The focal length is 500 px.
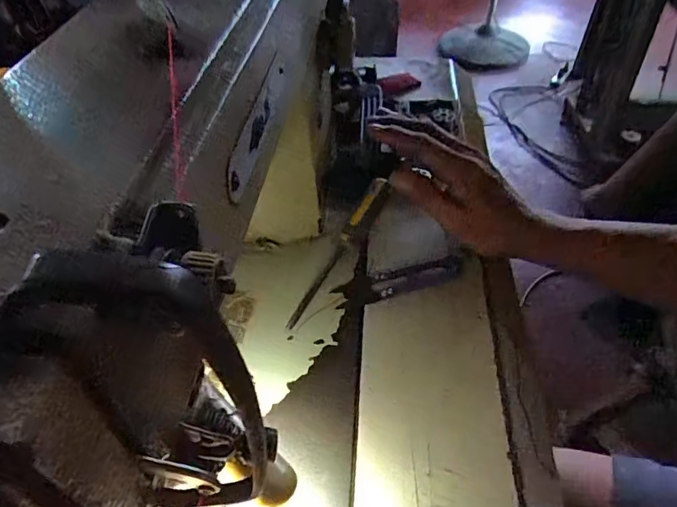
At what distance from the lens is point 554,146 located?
1.92 m

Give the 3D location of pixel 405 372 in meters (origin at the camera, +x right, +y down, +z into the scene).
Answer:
(0.046, 0.081, 0.340)

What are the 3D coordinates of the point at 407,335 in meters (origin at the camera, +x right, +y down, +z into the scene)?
(0.050, 0.059, 0.361)

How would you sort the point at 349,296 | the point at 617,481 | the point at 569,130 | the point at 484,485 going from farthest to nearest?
the point at 569,130, the point at 617,481, the point at 349,296, the point at 484,485

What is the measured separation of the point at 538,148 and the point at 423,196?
171.6 cm

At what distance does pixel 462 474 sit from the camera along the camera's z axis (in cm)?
29.0

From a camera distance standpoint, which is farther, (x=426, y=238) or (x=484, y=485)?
(x=426, y=238)

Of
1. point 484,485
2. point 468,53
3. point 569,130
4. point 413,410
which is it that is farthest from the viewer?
point 468,53

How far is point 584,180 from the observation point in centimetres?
188.2

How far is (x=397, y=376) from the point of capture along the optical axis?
0.34 m

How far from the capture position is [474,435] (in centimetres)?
30.8

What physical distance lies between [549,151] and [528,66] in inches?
19.89

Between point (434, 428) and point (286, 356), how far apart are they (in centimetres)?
10.9

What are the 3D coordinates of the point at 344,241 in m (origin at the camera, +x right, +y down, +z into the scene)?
(0.005, -0.010, 0.409)

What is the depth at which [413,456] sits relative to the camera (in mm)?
295

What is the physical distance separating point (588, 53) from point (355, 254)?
221.7 cm

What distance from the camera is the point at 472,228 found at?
40.0cm

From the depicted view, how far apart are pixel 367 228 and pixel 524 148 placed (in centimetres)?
168.7

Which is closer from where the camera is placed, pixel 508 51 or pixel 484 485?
pixel 484 485

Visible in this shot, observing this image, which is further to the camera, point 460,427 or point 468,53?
point 468,53

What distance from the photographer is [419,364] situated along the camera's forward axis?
1.135 ft

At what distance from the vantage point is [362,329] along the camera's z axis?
1.193 ft

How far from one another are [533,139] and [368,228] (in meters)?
1.78
